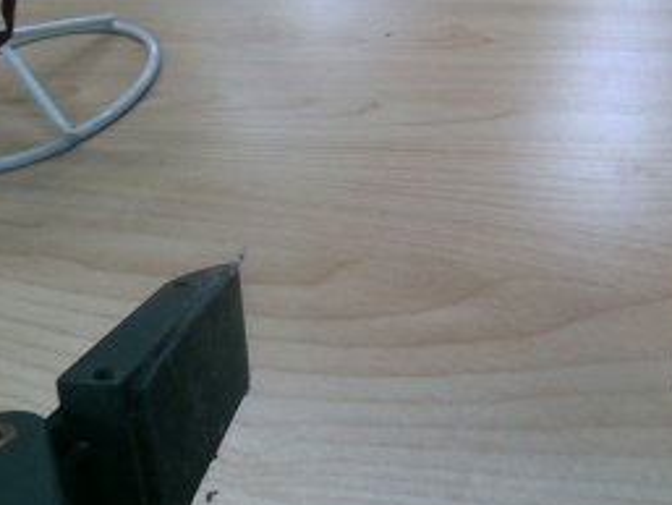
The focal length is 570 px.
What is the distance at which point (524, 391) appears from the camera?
16.1 cm

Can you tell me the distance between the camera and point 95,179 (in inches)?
10.52

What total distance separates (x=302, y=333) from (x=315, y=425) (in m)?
0.033

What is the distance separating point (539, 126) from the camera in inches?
9.32

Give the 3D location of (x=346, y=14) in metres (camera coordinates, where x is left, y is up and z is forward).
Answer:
(-0.007, 0.136, 0.331)

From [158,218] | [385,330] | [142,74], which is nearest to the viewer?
[385,330]

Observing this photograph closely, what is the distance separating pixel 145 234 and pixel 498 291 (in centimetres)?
14.0

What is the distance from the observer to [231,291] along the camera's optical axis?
0.317 feet

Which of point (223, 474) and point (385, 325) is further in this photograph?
point (385, 325)

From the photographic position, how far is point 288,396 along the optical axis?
17.6 centimetres

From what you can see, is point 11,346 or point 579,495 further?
point 11,346

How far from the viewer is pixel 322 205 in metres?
0.229

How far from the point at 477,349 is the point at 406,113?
12.7 centimetres

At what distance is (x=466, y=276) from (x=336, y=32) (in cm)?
18.6

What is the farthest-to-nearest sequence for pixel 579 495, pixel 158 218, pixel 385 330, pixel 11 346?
pixel 158 218
pixel 11 346
pixel 385 330
pixel 579 495

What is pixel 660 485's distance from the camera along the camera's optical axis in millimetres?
136

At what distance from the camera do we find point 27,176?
278mm

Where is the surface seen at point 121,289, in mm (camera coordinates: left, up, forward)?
(77, -14, 220)

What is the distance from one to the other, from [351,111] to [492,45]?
8.4 cm

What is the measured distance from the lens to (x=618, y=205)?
0.655ft

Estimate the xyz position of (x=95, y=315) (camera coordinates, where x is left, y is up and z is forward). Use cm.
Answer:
(8.4, -2.2, 21.4)

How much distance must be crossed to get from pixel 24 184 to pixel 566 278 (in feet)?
0.773

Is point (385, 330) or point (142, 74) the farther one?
point (142, 74)
